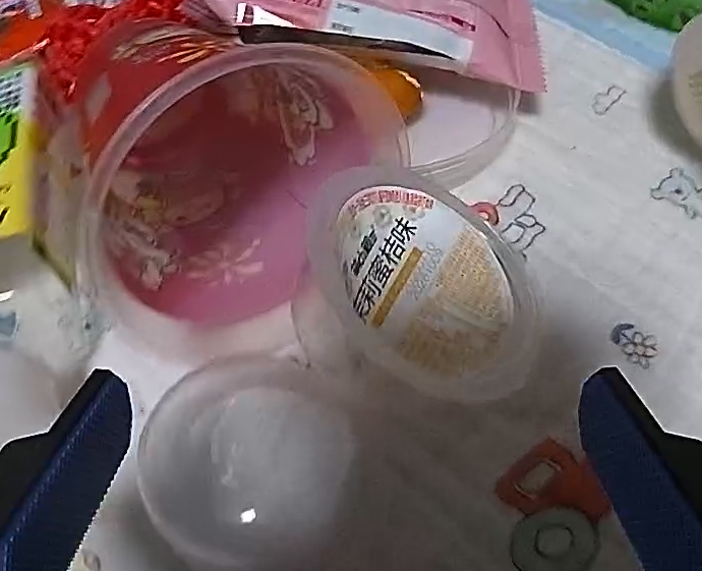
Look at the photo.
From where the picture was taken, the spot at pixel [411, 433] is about 0.167 m away.
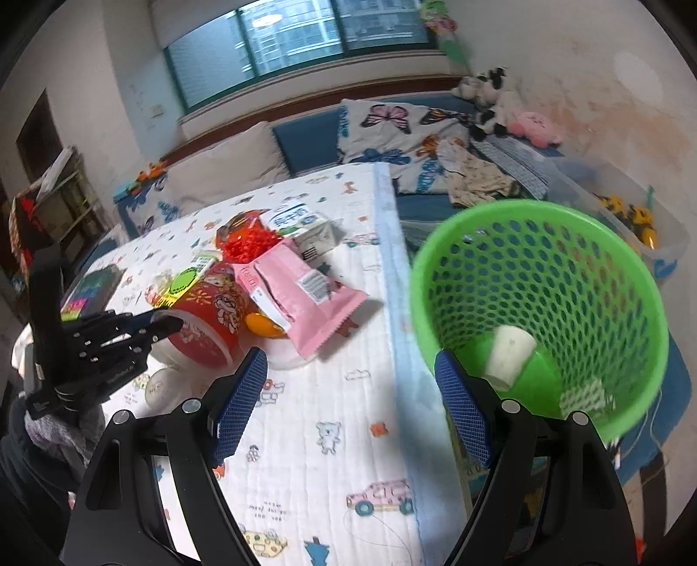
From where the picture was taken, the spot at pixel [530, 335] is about 0.332 m away.
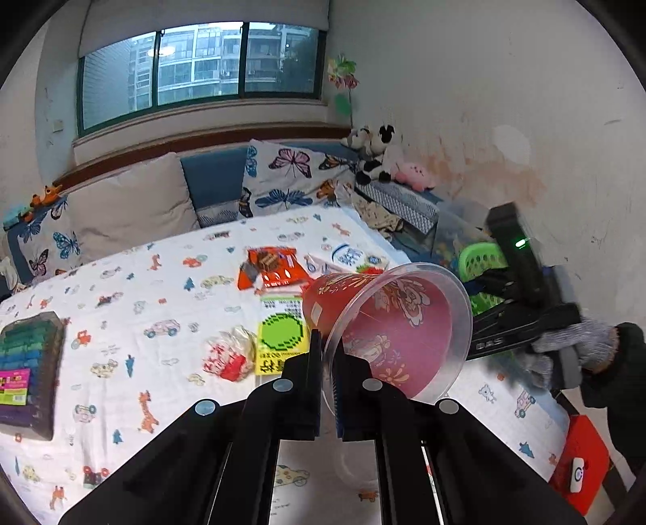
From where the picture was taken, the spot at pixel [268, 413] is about 0.060 m away.
